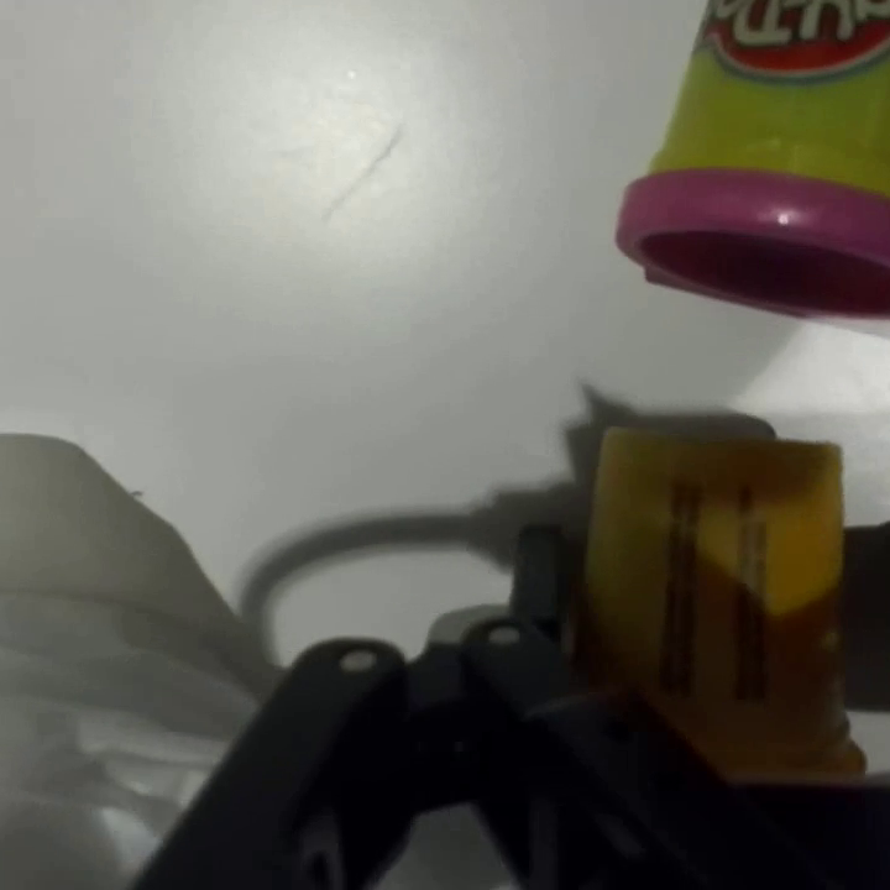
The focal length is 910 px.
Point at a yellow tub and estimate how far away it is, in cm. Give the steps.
Location: (705, 574)
Endpoints: (582, 604), (838, 604)
Size in pixels = 838 − 582 = 256 px
Physical size ≈ 4.0 cm
Distance from the camera = focal length × physical size ÷ size in pixels = 910 × 4.0 ÷ 256 = 14.2 cm
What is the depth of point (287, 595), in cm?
17.1
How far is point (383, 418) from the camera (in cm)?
16.5
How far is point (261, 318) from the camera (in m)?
0.16
